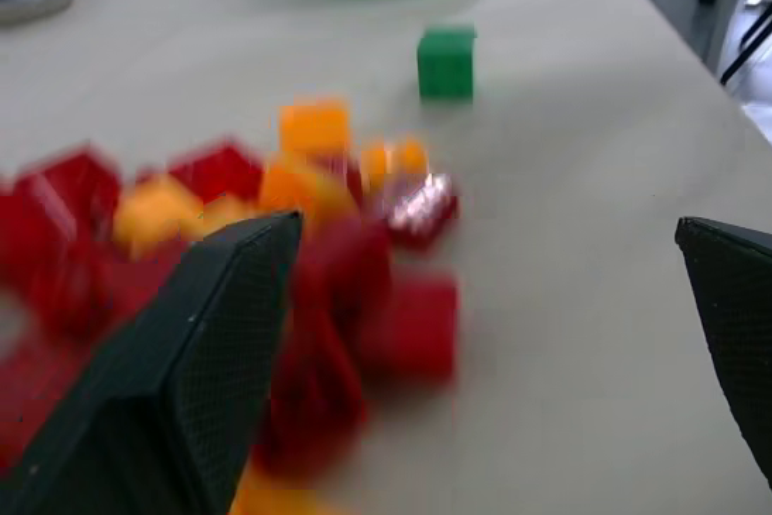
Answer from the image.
Operator: narrower than 2 cm, the green block? Answer yes or no.
Robot: No
Operator: What depth would a depth sensor at the camera report for the green block in centimeters?
Robot: 32.3 cm, roughly.
